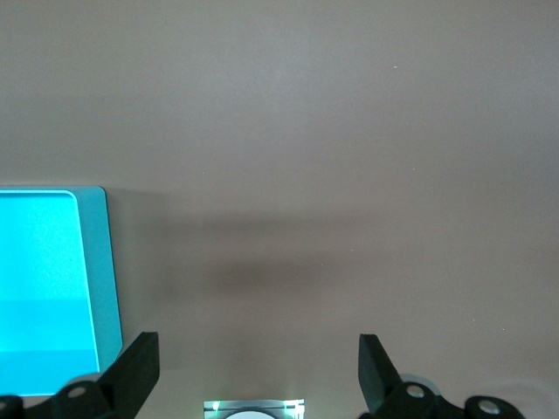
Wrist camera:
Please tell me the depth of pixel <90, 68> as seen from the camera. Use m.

0.513 m

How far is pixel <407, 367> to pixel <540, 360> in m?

0.265 m

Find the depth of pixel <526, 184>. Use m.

0.580 m

